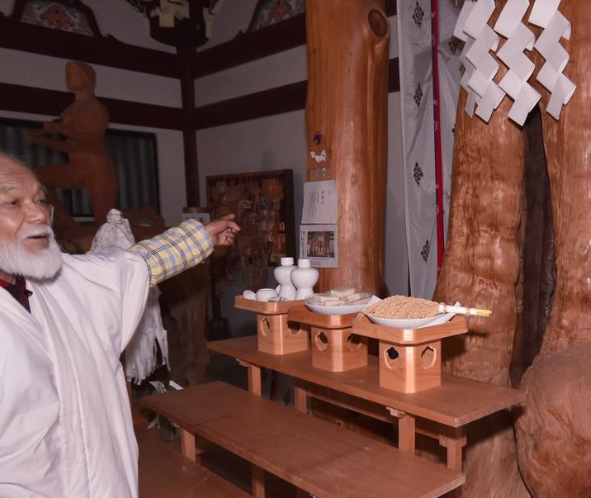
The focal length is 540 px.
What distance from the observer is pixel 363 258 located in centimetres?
267

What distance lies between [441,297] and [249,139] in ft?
11.2

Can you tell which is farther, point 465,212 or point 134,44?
point 134,44

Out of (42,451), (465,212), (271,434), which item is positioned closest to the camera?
(42,451)

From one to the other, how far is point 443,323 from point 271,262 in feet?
10.7

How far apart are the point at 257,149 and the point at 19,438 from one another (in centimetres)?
414

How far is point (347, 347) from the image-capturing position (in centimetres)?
207

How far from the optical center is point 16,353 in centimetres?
141

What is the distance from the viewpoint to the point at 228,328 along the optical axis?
18.9 feet

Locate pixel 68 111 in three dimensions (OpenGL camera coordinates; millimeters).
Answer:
(-1567, 950, -3771)

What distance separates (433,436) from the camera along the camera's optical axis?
196 cm

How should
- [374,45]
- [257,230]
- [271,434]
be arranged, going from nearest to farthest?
[271,434] → [374,45] → [257,230]

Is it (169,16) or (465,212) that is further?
(169,16)

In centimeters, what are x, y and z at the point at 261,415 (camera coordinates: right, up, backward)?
(-14, -66, -214)

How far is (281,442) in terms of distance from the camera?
1.88 meters

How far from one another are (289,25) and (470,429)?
3.76 metres

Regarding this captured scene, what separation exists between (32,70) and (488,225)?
450 cm

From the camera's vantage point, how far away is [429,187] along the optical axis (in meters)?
2.97

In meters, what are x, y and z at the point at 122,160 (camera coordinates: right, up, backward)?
(-1.80, 0.92, -5.68)

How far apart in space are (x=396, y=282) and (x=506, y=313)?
59.7 inches

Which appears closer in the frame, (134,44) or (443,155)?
(443,155)

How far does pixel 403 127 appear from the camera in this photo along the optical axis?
302 cm

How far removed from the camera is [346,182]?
8.72 feet
